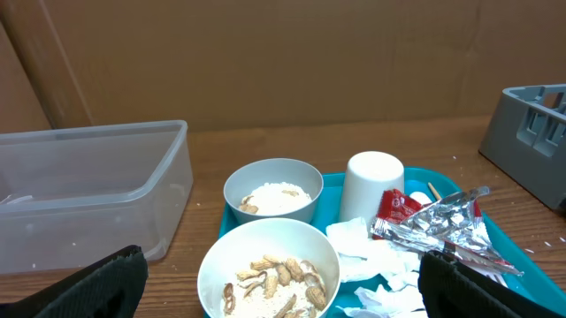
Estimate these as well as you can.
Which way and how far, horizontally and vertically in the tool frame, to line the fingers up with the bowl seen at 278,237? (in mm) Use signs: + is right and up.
(-5, -128)
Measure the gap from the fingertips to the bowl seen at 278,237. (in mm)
204
